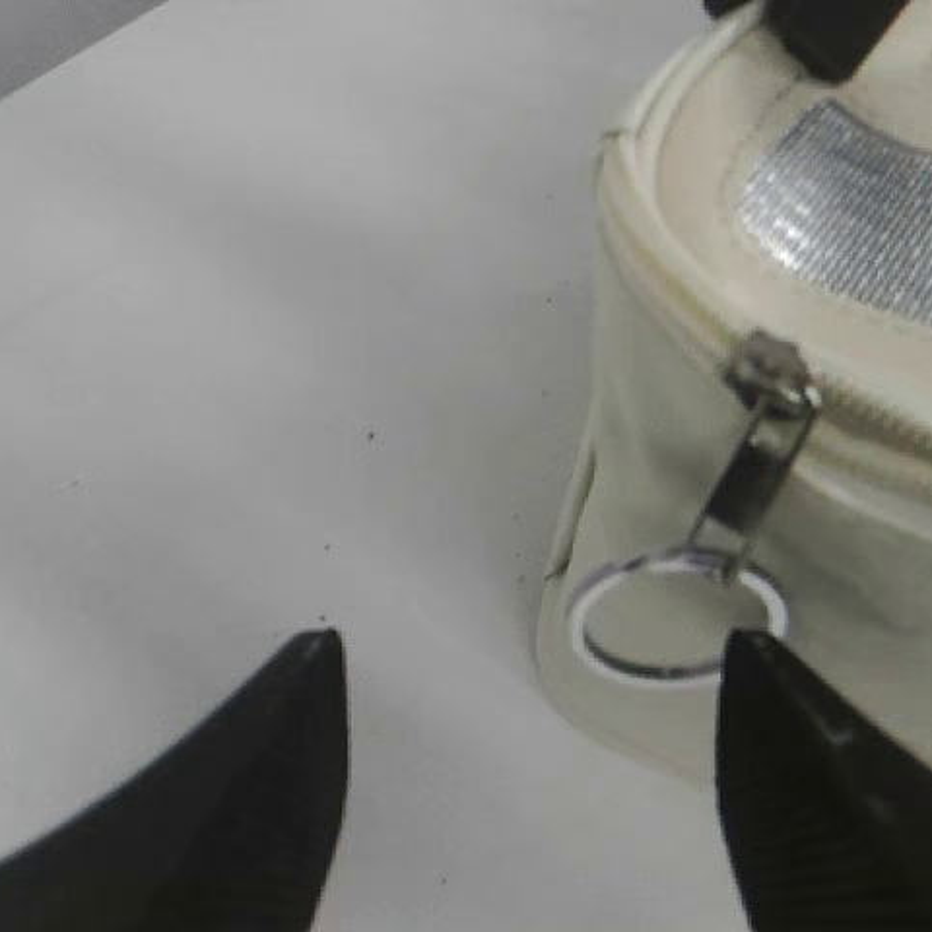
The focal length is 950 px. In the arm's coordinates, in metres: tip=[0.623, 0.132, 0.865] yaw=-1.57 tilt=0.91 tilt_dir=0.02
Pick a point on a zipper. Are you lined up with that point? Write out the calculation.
Zipper: at (899, 437)
Where the gripper would land, going straight down: (530, 842)
Gap right in the image ≈ 0.038 m
Gap up in the image ≈ 0.020 m
Image right, in the arm's axes = (cos(yaw), sin(yaw)) = (cos(-1.57), sin(-1.57)) = (0.001, -1.000)
Image up, in the arm's axes = (-sin(yaw), cos(yaw)) = (1.000, 0.001)
Move = gap right × image right + gap up × image up = 0.038 × (0.001, -1.000) + 0.020 × (1.000, 0.001) = (0.020, -0.038) m
New position = tip + move = (0.623, 0.132) + (0.020, -0.038) = (0.643, 0.094) m
Distance to move = √(0.020² + (-0.038)²) = 0.043 m
Lined up (within 0.02 m)? 0.043 ≥ 0.02, so no
